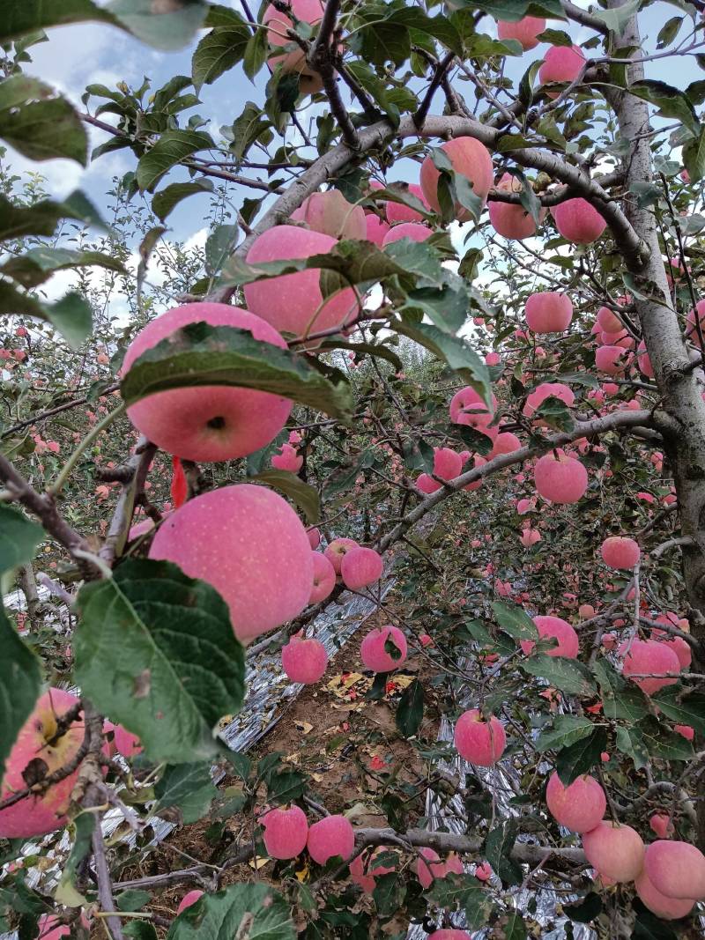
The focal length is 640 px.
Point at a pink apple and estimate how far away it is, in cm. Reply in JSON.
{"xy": [207, 404], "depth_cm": 33.5}
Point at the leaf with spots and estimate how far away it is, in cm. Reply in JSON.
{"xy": [159, 657], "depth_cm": 27.3}
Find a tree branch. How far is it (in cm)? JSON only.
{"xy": [510, 460], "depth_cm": 76.1}
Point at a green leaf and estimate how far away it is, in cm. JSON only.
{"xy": [231, 367], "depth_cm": 27.8}
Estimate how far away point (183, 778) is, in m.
0.509
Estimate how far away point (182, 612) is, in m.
0.278
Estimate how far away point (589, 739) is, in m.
0.593
